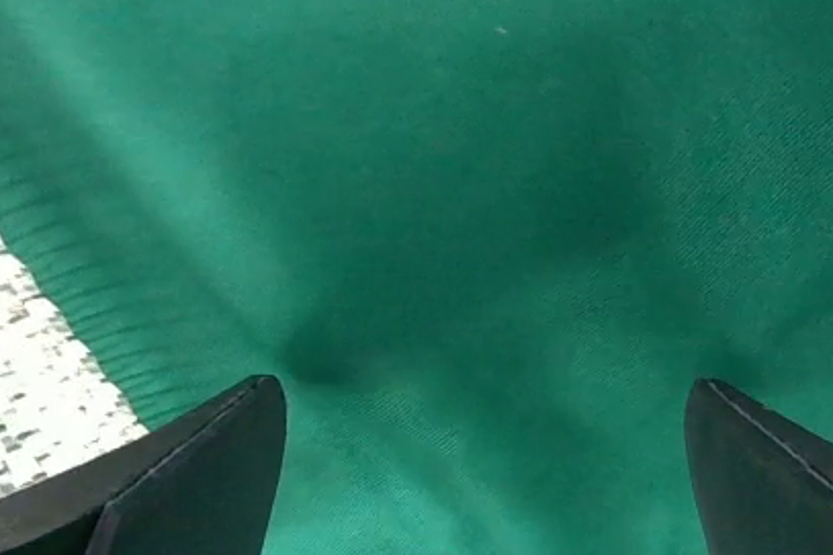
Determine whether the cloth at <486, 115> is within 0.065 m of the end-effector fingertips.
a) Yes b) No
a)
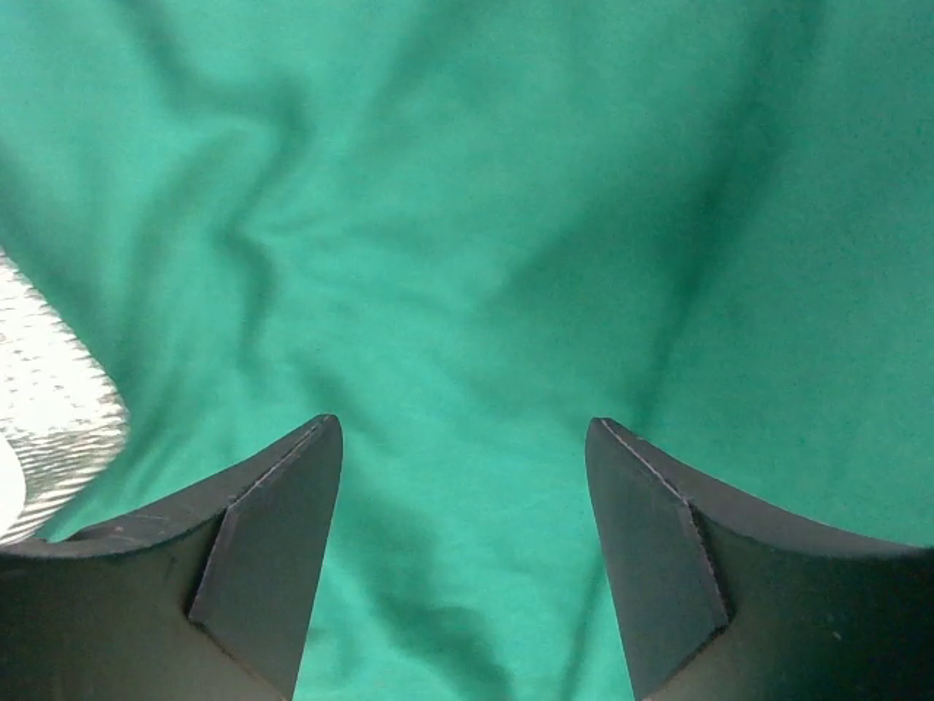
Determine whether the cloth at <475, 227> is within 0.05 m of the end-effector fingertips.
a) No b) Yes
a)
